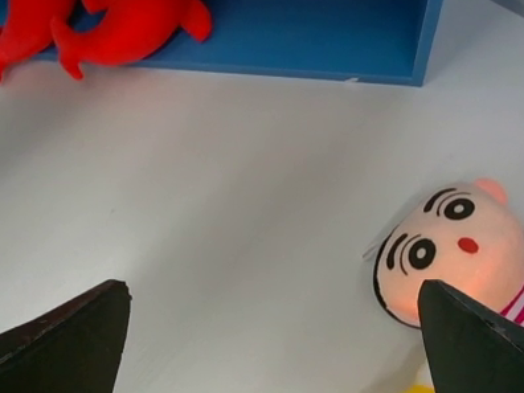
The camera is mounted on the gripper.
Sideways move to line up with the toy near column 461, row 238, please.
Maybe 4.9 inches to the right.
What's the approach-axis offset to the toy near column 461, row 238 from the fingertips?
Roughly 5.3 inches.
